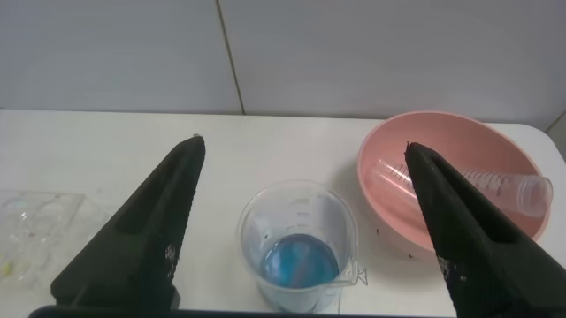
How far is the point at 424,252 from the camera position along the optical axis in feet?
0.717

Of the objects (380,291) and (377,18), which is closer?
(380,291)

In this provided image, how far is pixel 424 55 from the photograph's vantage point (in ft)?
1.015

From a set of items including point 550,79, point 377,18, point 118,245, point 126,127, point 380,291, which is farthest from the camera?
point 126,127

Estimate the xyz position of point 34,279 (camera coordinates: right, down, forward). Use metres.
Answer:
(-0.249, 0.119, 0.286)

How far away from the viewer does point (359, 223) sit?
299 mm

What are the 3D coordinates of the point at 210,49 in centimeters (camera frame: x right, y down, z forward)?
(-8.3, -13.2, 33.5)

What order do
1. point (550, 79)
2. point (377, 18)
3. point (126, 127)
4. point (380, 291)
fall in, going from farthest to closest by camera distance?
point (126, 127)
point (550, 79)
point (377, 18)
point (380, 291)

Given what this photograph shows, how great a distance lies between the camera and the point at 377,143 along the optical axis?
28.2 cm

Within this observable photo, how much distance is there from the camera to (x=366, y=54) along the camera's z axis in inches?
12.46

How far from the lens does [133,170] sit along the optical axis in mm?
367

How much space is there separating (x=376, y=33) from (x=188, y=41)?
20.8 centimetres

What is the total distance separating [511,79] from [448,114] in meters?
0.109

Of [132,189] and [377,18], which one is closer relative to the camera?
[377,18]

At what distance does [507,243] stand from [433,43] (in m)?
0.282

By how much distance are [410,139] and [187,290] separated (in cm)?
26.9

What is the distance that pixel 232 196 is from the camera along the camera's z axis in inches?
13.06

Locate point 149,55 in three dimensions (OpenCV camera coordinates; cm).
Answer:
(-16.3, -13.2, 35.1)

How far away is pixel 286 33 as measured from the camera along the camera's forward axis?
30.8 centimetres

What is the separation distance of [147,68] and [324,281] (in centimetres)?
33.1

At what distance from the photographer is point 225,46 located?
1.081 feet

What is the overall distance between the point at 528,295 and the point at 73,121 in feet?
1.748

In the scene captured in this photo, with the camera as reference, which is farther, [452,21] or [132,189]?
[132,189]
